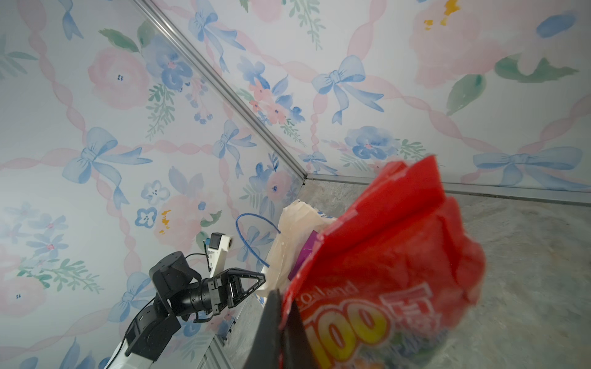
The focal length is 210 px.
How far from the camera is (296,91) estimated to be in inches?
23.61

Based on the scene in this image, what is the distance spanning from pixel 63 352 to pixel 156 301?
0.368 m

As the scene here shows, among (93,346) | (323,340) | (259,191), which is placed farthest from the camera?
(259,191)

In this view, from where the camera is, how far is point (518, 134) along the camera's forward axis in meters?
0.391

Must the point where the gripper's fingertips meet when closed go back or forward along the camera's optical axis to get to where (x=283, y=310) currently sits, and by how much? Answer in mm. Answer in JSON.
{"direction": "back", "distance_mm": 18}

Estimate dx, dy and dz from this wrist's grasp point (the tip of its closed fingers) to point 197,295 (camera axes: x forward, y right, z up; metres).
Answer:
(0.326, -0.173, -0.159)

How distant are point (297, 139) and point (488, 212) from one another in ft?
1.892

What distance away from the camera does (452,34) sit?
0.326 m

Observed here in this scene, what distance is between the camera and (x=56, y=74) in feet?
1.626

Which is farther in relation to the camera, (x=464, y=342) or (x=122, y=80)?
(x=122, y=80)

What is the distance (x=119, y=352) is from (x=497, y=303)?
708 mm

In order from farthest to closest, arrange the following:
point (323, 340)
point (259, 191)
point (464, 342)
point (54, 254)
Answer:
point (259, 191)
point (54, 254)
point (464, 342)
point (323, 340)

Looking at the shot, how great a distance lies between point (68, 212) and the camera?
0.522 meters

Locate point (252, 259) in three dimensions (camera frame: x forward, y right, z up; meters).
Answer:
(0.877, -0.129, -0.297)

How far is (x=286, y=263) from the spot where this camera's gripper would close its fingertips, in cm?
42.4

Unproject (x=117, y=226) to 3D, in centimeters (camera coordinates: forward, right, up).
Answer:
(58.8, -46.8, -11.1)

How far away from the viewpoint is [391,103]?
1.563 ft

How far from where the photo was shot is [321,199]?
0.840 metres

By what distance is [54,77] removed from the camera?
0.493 m

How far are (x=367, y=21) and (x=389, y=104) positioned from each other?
0.176m

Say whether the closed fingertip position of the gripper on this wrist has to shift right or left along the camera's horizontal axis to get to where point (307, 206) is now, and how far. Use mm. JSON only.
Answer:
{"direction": "right", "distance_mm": 60}

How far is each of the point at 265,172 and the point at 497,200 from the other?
718 mm

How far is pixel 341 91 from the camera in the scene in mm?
522

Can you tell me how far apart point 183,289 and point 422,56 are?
61.9 centimetres

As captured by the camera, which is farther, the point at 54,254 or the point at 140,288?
the point at 140,288

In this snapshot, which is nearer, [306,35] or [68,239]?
[306,35]

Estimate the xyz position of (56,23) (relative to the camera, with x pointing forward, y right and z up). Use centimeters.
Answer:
(49.3, -54.0, 36.1)
